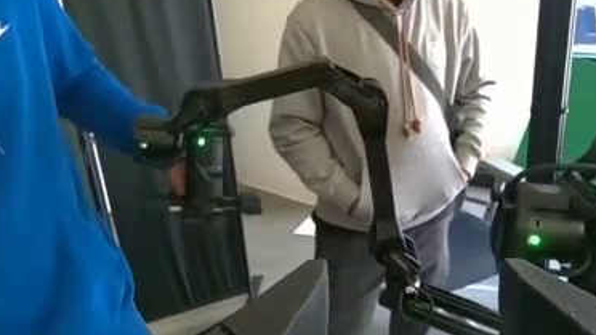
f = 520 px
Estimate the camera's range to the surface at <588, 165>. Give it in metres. Its depth is about 0.424 metres.
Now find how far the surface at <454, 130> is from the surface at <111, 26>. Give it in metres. Approximately 1.404 metres.
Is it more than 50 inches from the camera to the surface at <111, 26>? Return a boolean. true
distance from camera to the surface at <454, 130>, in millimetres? Approximately 1237 millimetres.
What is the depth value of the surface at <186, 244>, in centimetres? Maybe 251.0 centimetres.
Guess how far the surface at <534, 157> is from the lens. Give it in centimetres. Roughly 66.0 centimetres from the viewpoint.
